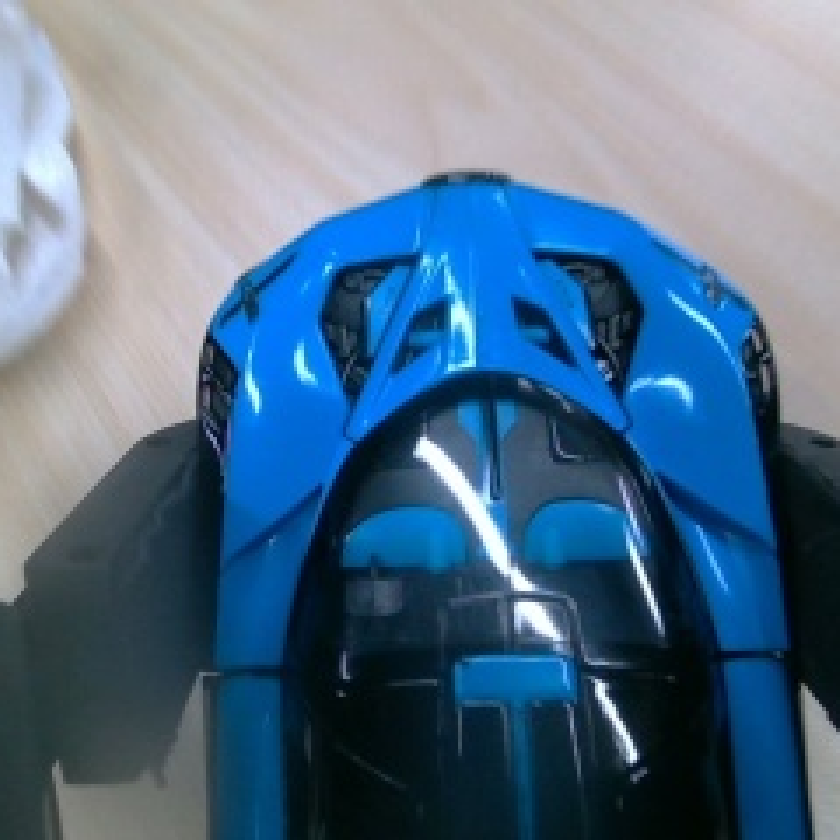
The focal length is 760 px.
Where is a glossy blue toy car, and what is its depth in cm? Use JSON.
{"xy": [491, 400], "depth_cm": 7.6}
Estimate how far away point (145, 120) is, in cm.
18.2
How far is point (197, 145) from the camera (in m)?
0.18
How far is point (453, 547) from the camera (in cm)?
7.2
